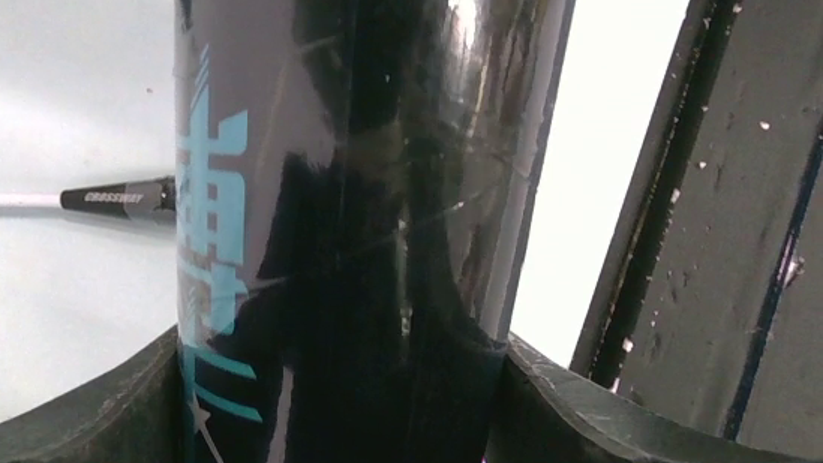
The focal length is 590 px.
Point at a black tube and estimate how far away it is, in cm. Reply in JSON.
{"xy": [371, 44], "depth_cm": 7.9}
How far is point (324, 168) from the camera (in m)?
0.084
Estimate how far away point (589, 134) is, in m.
0.289
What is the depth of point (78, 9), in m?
0.288
